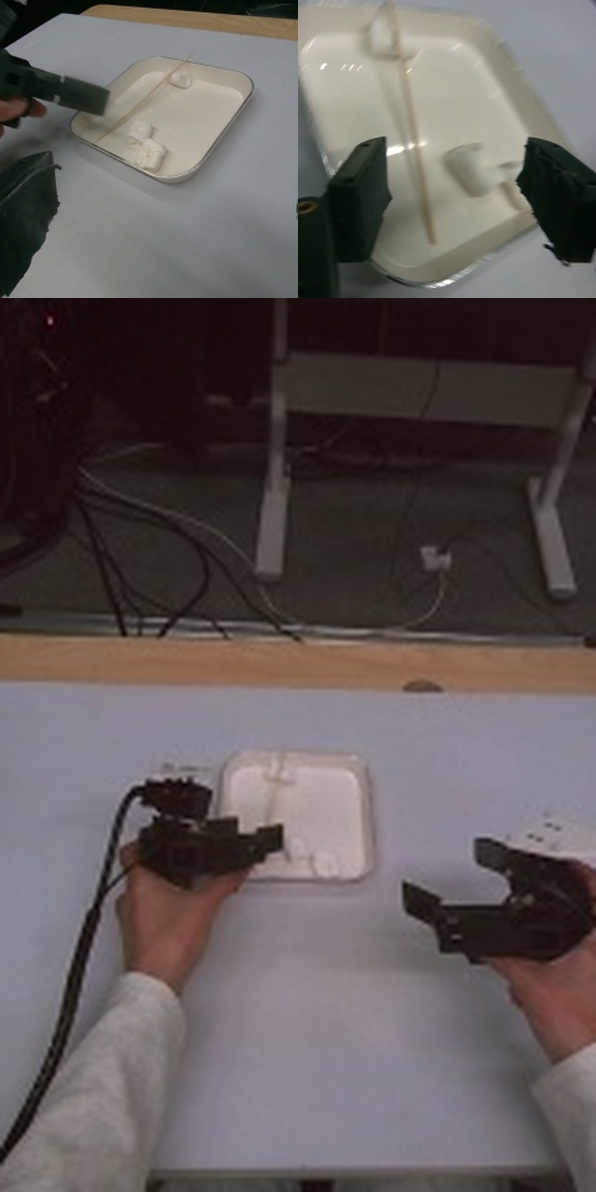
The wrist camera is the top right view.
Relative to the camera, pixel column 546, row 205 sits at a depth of 8.4 cm.
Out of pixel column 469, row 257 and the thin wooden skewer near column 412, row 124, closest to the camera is pixel column 469, row 257.
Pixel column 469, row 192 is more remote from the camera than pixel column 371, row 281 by 4.2 cm.
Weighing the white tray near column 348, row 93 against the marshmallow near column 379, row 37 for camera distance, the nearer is the white tray.
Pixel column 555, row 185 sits 8.0 cm from the camera.
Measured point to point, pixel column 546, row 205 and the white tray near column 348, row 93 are 11.1 cm apart.
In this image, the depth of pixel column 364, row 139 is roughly 13.3 cm.
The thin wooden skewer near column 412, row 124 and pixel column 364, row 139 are 3.0 cm apart.
